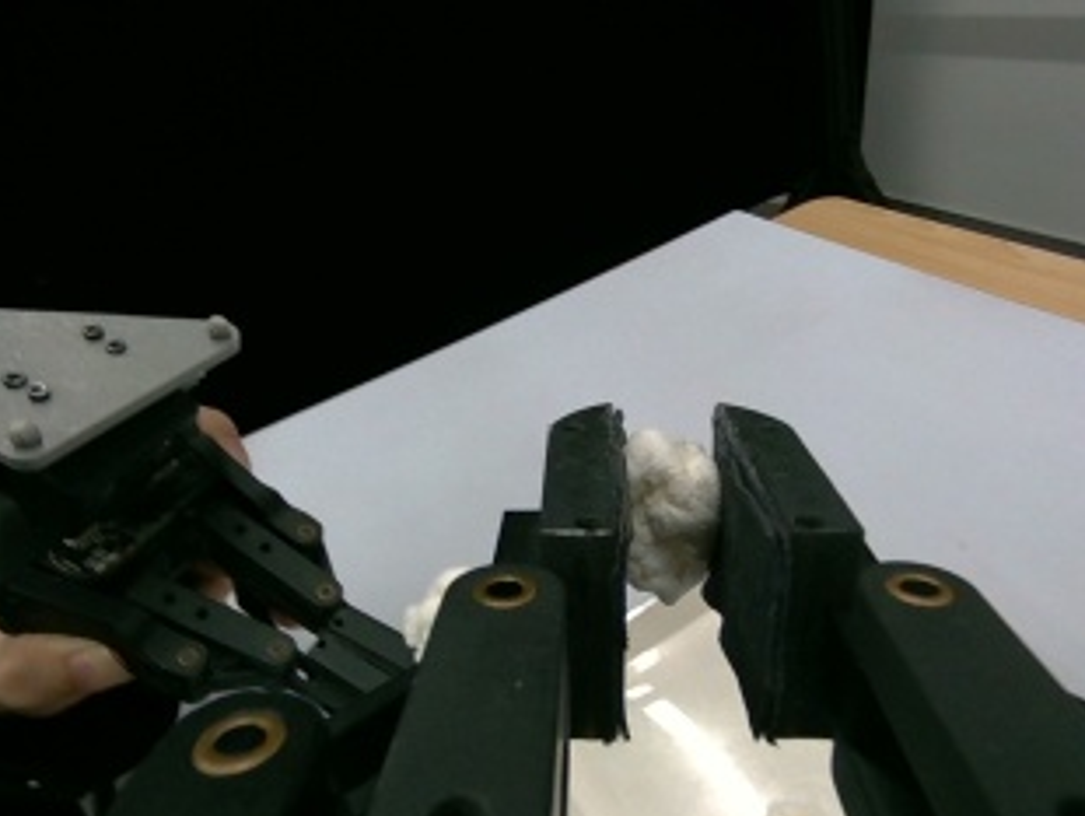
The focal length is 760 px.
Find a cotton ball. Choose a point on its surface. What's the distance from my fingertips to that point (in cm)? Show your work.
Where the fingertips would meet: at (656, 478), depth ~ 11.2 cm
Cotton ball: at (666, 464), depth ~ 9.6 cm
Forward = object depth - fingertip depth = 9.6 - 11.2 = -1.6 cm
Right of the fingertips ~ 0.0 cm
Down from the fingertips ~ -0.3 cm
Distance = sqrt(forward**2 + right**2 + down**2) = sqrt((-1.6)**2 + 0.0**2 + (-0.3)**2) = 1.6 cm
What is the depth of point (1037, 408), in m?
0.37
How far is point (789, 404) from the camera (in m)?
0.42
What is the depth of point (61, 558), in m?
0.20
